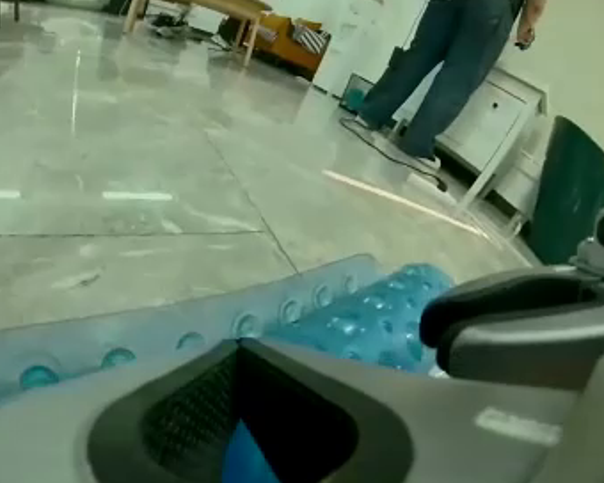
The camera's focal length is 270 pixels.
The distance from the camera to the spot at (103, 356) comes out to 13 centimeters.
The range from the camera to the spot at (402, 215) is 58 centimeters.
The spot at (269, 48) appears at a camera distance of 259 centimeters.
